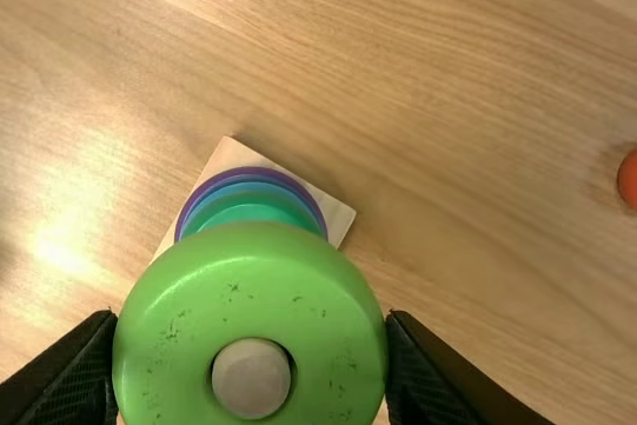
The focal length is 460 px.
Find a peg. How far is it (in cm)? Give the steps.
Pixel: (250, 379)
Opposite edges: (251, 338), (251, 419)
Span in the image = 419 − 338 = 81 px
Actual span ≈ 1.5 cm
Distance = focal length × actual span / span in the image = 460 × 1.5 / 81 = 8.5 cm
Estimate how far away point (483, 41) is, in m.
0.26
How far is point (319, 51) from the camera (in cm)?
26.3
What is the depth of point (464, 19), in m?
0.26
